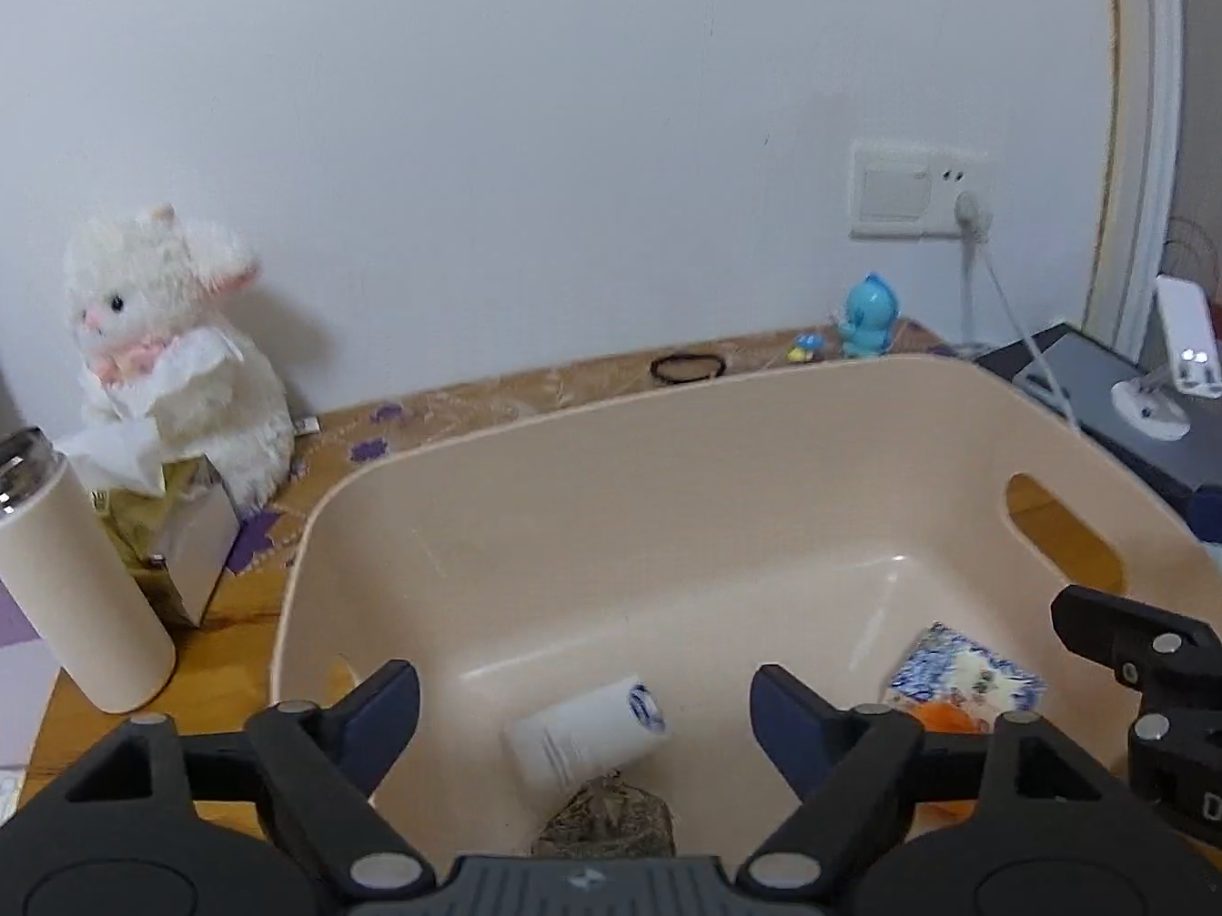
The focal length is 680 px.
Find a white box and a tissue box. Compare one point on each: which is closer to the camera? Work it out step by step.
White box: at (589, 734), depth: about 26.0 cm
Tissue box: at (177, 537), depth: about 34.5 cm
Depths: 26.0 < 34.5
Closer: white box
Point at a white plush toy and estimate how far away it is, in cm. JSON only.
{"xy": [177, 355], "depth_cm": 37.2}
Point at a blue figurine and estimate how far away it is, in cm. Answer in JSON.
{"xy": [864, 327], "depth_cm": 53.3}
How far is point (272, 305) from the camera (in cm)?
48.4
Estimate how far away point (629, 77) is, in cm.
44.4
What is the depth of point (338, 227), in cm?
46.4
